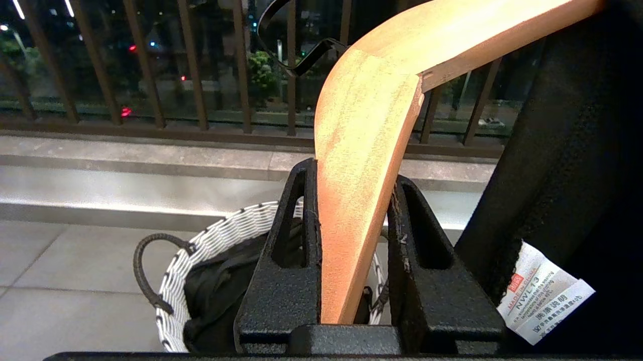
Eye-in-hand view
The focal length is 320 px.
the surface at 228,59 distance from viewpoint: 84.6 centimeters.
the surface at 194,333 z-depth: 51.3 centimeters.
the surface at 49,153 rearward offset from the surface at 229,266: 36.8 centimeters.
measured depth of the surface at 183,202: 102.8 centimeters.
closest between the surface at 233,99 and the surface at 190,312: The surface at 190,312.
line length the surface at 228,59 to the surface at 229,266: 55.3 centimeters.
